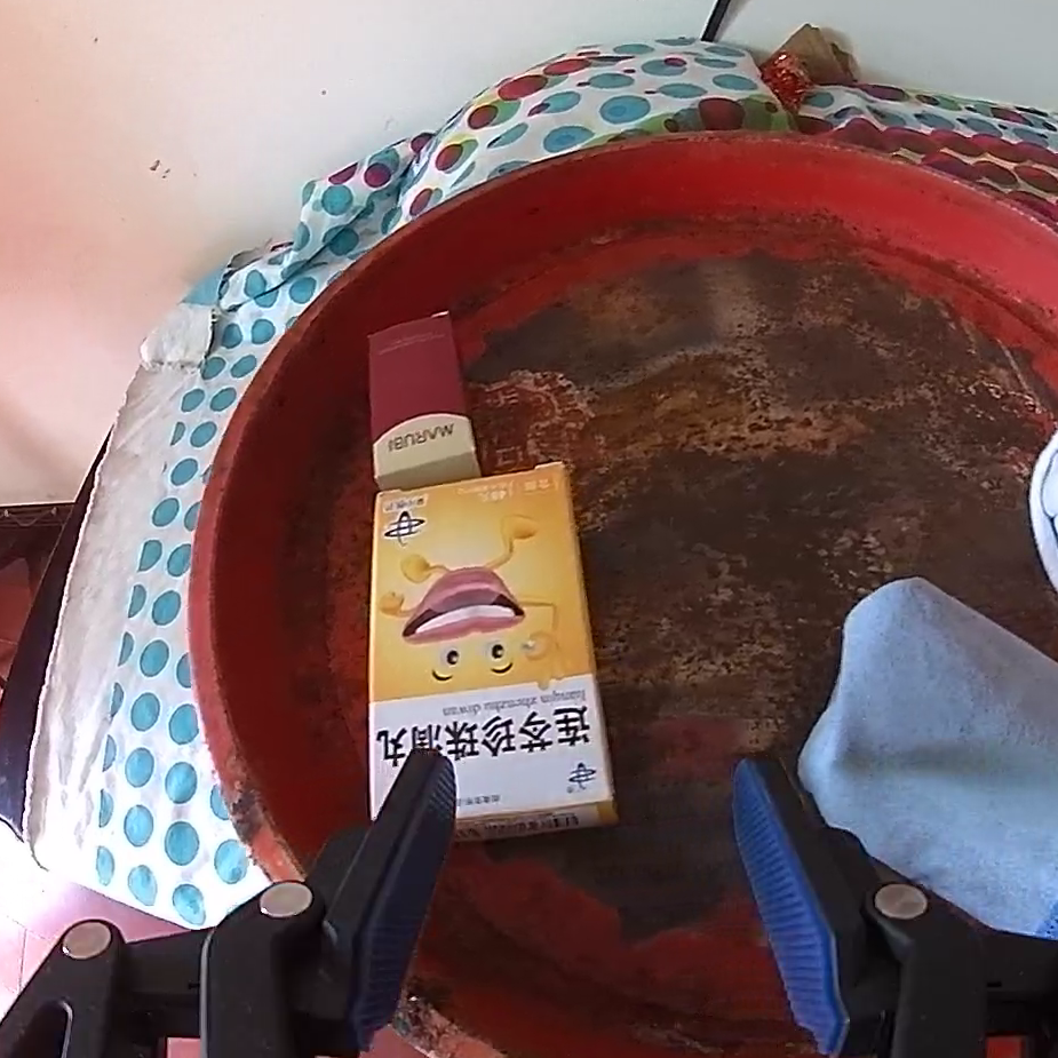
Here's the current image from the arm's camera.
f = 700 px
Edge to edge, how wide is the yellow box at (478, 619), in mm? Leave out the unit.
49

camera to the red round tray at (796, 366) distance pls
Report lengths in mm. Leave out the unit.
222

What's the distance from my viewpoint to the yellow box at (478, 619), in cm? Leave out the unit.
15.4

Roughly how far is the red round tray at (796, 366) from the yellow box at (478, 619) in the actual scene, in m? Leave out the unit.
0.141

